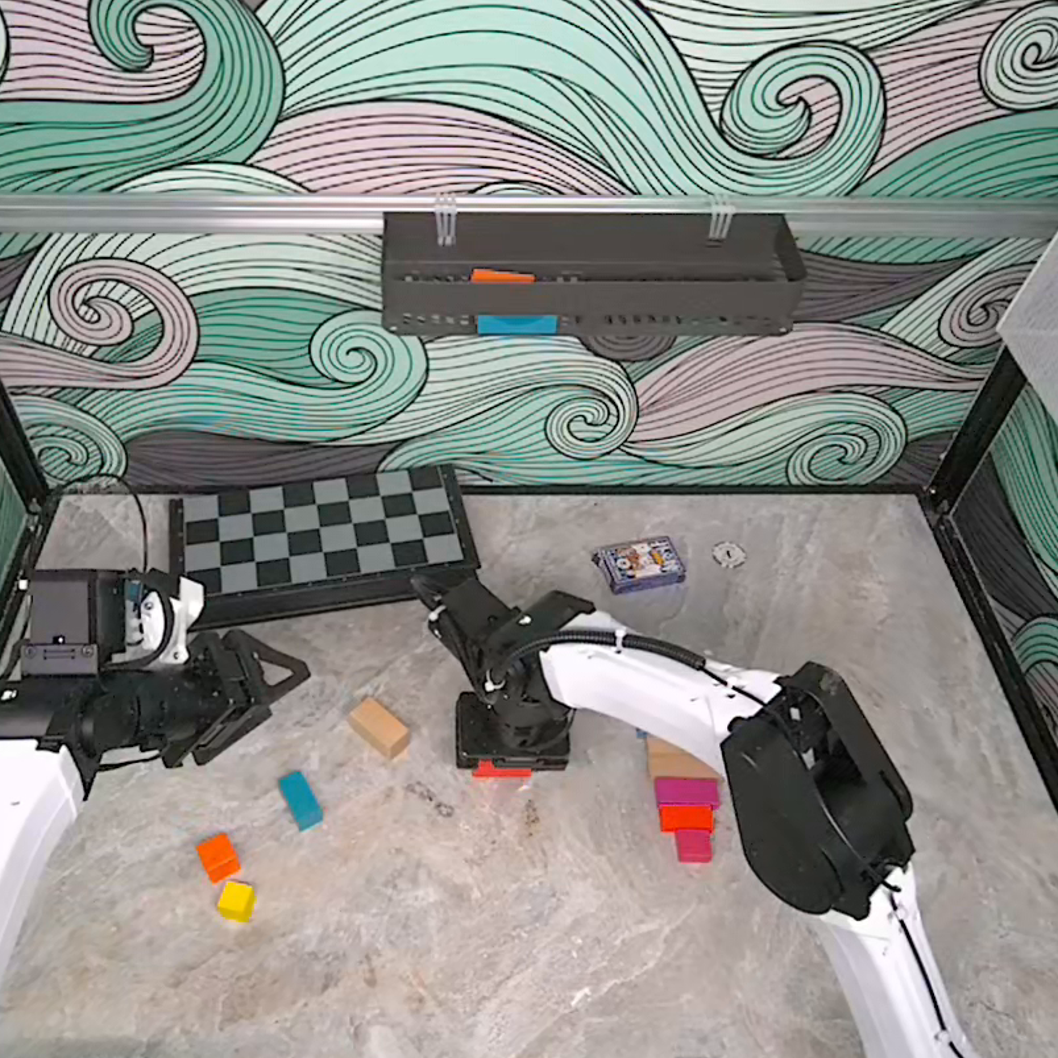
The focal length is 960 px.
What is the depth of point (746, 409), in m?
1.195
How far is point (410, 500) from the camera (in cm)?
117.6
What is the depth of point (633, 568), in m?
1.133
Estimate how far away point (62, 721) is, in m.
0.553
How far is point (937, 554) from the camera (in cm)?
118.7
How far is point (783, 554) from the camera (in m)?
1.174
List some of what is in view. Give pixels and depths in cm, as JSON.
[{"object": "teal small block", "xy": [306, 808], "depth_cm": 94.0}, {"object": "orange cube block", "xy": [218, 857], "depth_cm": 89.6}]
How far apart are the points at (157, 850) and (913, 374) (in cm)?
101.1
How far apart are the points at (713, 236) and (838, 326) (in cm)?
23.5
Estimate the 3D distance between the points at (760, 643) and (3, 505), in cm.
93.9
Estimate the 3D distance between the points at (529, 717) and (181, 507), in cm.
57.2
